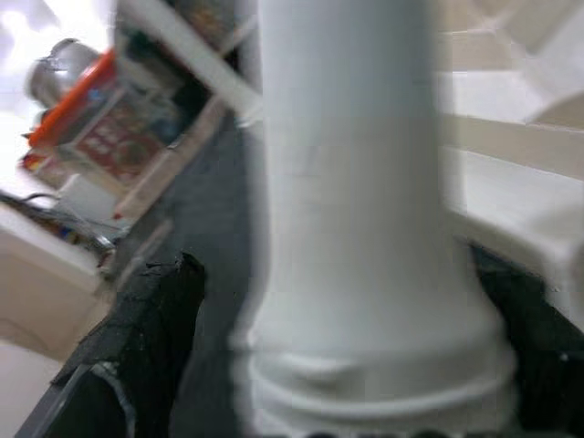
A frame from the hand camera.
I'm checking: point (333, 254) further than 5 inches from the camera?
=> no
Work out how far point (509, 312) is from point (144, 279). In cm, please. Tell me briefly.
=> The real-world distance between point (509, 312) and point (144, 279) is approximately 7.7 centimeters.
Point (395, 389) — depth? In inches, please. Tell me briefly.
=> Along the camera's viewing axis, point (395, 389) is 2.4 inches out.
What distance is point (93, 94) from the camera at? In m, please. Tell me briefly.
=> Point (93, 94) is at a depth of 0.976 meters.
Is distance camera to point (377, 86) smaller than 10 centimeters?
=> yes
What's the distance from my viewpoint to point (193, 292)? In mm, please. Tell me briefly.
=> In this image, the depth of point (193, 292) is roughly 95 millimeters.
